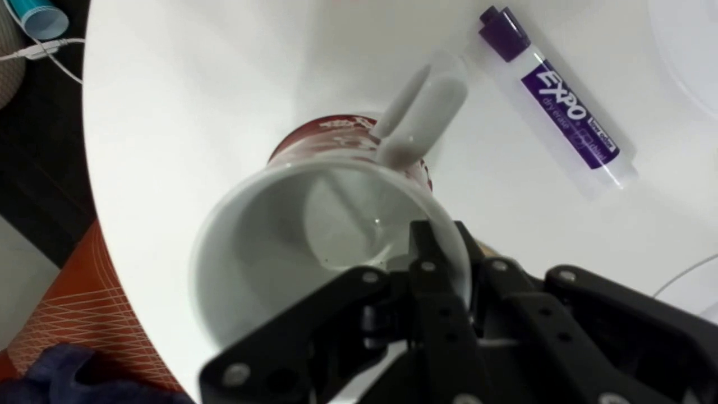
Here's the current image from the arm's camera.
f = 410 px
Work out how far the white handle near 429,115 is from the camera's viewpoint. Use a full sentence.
In this image, the depth of the white handle near 429,115 is roughly 124 millimetres.

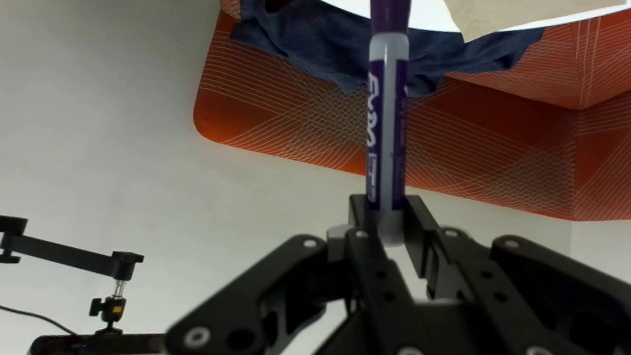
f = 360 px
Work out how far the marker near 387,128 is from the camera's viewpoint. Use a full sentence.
In this image, the depth of the marker near 387,128 is roughly 162 millimetres.

